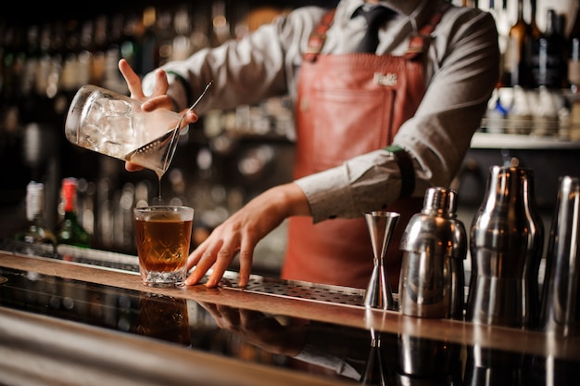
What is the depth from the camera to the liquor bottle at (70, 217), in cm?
181.2
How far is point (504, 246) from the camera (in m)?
1.019
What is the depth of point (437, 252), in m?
1.055
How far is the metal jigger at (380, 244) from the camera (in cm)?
114.9
